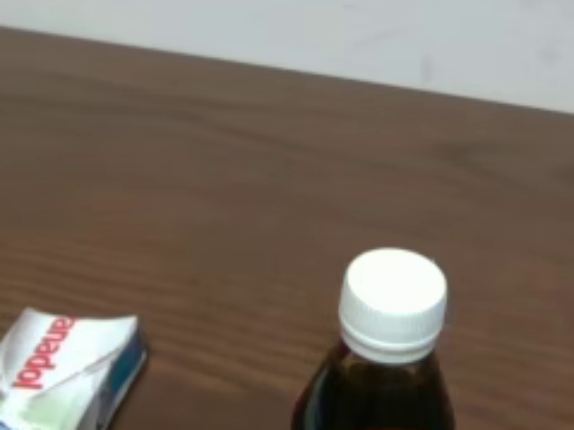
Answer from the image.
Work out how much farther the spot at column 133, row 15 lies from the camera than the spot at column 219, row 123 does. Roughly 3.8 inches farther from the camera.
Roughly how far is the spot at column 498, row 419 from the spot at column 61, row 80 in the actual scene? roughly 16.2 inches
At what distance from the camera does the spot at column 498, row 419 appear? It's roughly 12.7 inches from the lens.
